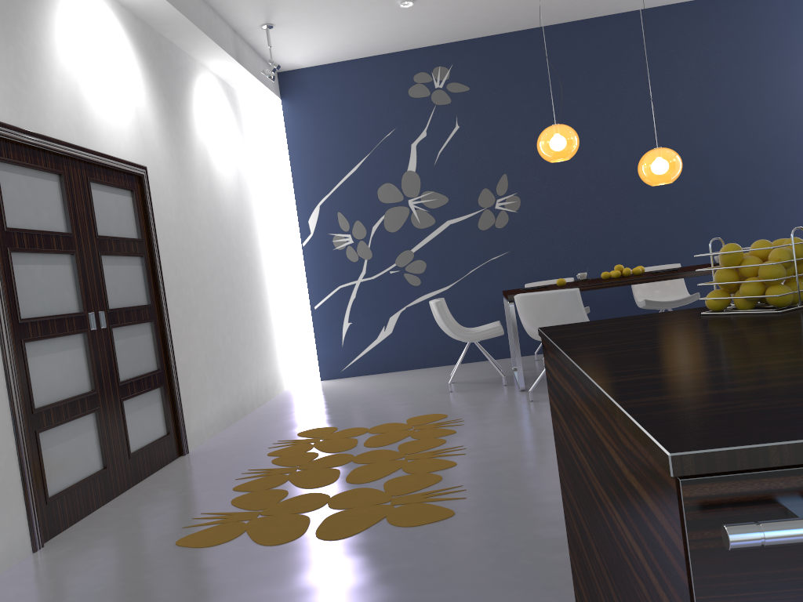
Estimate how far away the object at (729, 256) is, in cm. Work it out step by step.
Opposite edges: (719, 255), (743, 255)
Real size: about 5.6 cm
Size in pixels = 743 - 719 = 24 px
Focal length: about 700 px
Depth = focal length * real size / size in pixels = 700 * 5.6 / 24 = 163.3 cm
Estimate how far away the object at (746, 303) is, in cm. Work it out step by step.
Opposite edges: (733, 296), (755, 307)
Real size: about 5.5 cm
Size in pixels = sqrt((755 - 733)^2 + (307 - 296)^2) = 25 px
Depth = focal length * real size / size in pixels = 700 * 5.5 / 25 = 154.0 cm
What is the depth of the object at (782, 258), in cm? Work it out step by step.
Opposite edges: (767, 259), (792, 259)
Real size: about 5.5 cm
Size in pixels = 792 - 767 = 25 px
Depth = focal length * real size / size in pixels = 700 * 5.5 / 25 = 154.0 cm
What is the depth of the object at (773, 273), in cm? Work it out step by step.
Opposite edges: (758, 273), (786, 273)
Real size: about 6.0 cm
Size in pixels = 786 - 758 = 28 px
Depth = focal length * real size / size in pixels = 700 * 6.0 / 28 = 150.0 cm
